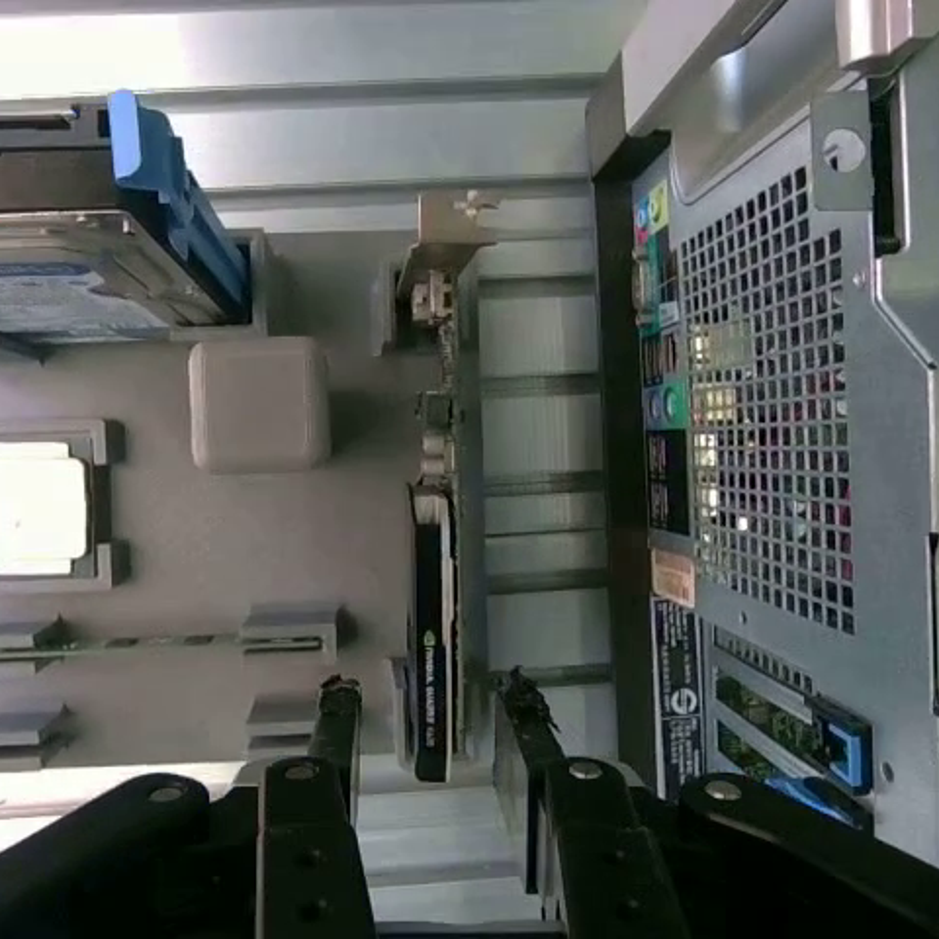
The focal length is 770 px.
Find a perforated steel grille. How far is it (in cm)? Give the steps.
Position in the image: (760, 282)
Opposite edges: (758, 194), (773, 602)
Apparent span = sqrt((773 - 758)^2 + (602 - 194)^2) = 408 px
Actual span: about 11.0 cm
Depth = focal length * actual span / apparent span = 770 * 11.0 / 408 = 20.8 cm
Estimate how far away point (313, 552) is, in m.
0.305
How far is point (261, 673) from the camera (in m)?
0.303
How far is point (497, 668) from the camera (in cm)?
31.6
